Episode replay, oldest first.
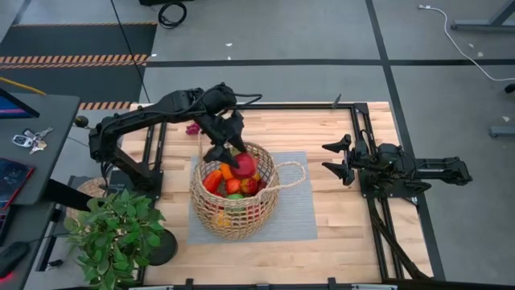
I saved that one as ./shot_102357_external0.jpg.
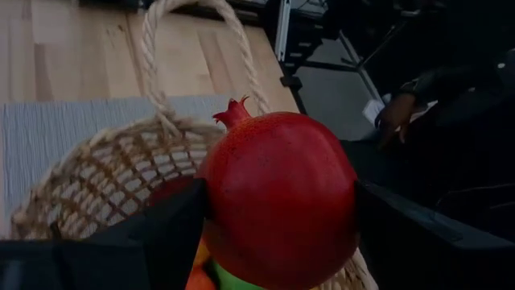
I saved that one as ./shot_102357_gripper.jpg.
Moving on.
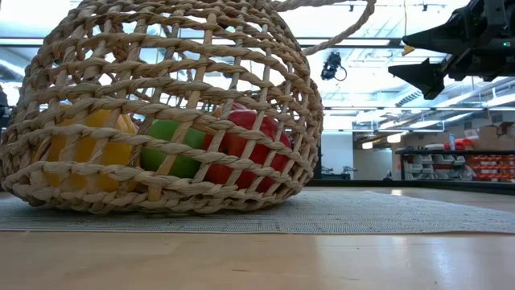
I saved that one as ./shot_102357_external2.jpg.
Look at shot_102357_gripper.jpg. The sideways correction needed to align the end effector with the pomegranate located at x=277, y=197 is 0.4 centimeters to the left.
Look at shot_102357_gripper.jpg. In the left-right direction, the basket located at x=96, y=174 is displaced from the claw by 17.6 centimeters to the left.
